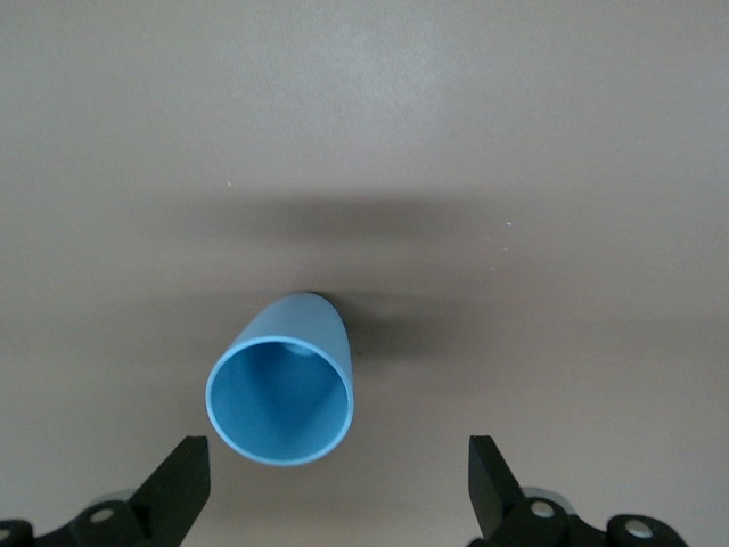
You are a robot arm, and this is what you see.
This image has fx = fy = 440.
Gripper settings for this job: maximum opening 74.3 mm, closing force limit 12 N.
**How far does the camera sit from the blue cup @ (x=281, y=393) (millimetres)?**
303 millimetres

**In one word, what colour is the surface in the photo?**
Grey

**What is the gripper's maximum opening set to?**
74.3 mm

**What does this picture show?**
A blue cup sits on a plain greyish surface, with two black gripper fingers reaching in from the bottom edge.

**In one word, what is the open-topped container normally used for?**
Drinking

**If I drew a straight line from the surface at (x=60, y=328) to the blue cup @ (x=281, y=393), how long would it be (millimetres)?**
183 millimetres

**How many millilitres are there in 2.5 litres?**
2500 millilitres

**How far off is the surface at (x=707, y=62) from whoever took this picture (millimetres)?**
277 millimetres

